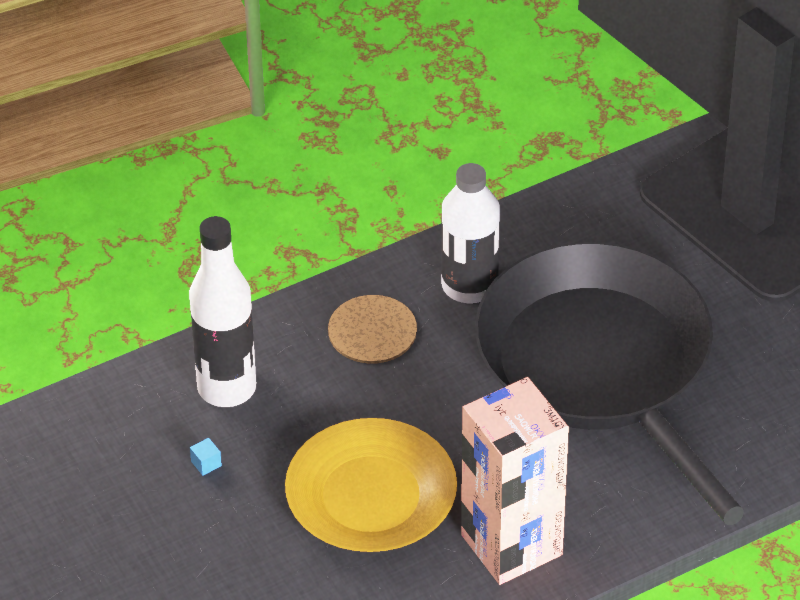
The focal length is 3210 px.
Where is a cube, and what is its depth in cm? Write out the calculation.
Position in the image: (205, 456)
Opposite edges: (199, 443), (212, 470)
Apparent size = sqrt((212 - 199)^2 + (470 - 443)^2) = 30 px
Physical size: about 3.0 cm
Depth = focal length * physical size / apparent size = 3210 * 3.0 / 30 = 321.0 cm
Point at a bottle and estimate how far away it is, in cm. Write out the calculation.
Position in the image: (221, 321)
Opposite edges: (191, 313), (251, 309)
Apparent size = sqrt((251 - 191)^2 + (313 - 309)^2) = 60 px
Physical size: about 5.9 cm
Depth = focal length * physical size / apparent size = 3210 * 5.9 / 60 = 315.6 cm
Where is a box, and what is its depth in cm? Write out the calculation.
Position in the image: (513, 480)
Opposite edges: (462, 480), (565, 481)
Apparent size = sqrt((565 - 462)^2 + (481 - 480)^2) = 103 px
Physical size: about 10.1 cm
Depth = focal length * physical size / apparent size = 3210 * 10.1 / 103 = 314.8 cm
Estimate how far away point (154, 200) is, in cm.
444.0
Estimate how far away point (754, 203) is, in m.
3.345
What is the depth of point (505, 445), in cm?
294.3
